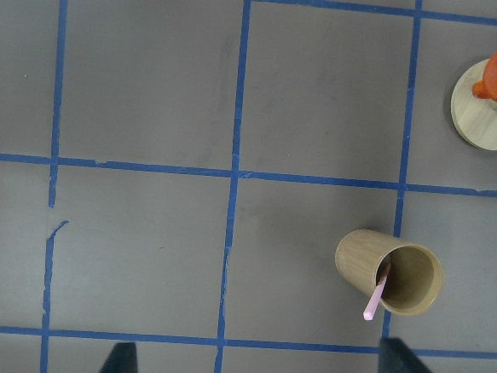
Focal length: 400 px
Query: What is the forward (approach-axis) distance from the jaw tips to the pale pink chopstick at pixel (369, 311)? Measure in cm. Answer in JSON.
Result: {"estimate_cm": 18.9}
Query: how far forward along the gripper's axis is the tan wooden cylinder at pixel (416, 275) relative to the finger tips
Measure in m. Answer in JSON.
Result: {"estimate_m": 0.313}
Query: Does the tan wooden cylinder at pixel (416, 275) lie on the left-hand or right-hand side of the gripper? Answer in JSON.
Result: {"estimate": "right"}
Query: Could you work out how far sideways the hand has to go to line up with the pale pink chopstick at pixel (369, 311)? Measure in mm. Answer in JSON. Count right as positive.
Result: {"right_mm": 116}
